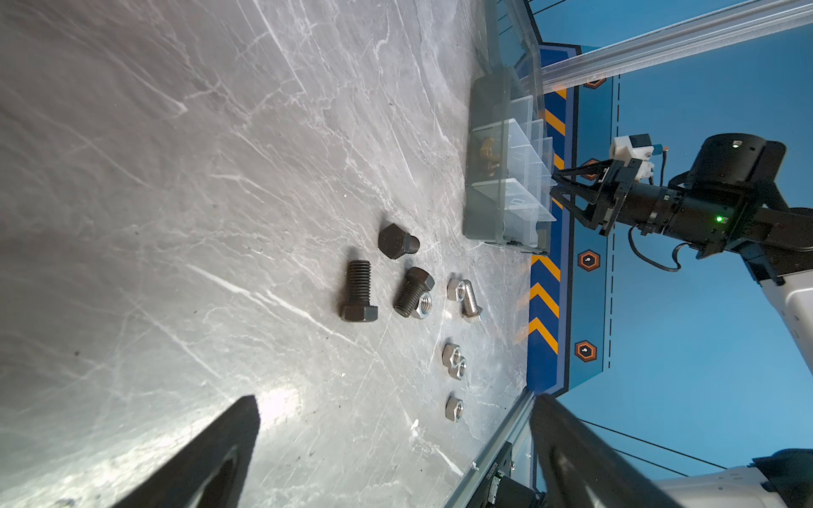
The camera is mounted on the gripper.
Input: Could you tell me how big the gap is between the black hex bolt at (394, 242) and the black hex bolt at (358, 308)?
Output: around 2.7 cm
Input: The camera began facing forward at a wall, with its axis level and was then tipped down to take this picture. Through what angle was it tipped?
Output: around 36°
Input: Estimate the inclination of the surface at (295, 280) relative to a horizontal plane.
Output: around 0°
